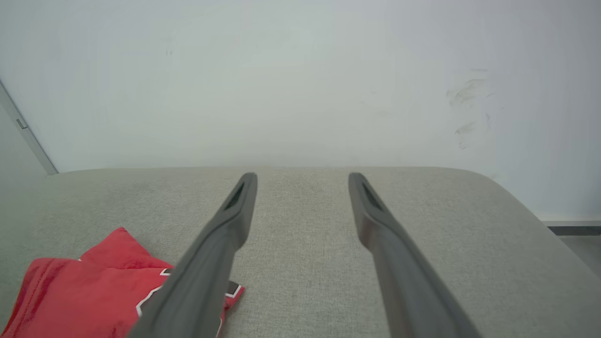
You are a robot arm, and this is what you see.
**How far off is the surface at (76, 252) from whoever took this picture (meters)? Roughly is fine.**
0.31 m

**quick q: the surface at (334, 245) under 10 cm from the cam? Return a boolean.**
False

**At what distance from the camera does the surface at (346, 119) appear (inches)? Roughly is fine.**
24 in

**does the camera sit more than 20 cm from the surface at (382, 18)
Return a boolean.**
True

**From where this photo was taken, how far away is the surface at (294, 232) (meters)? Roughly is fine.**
0.31 m

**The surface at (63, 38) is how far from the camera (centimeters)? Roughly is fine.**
60 cm

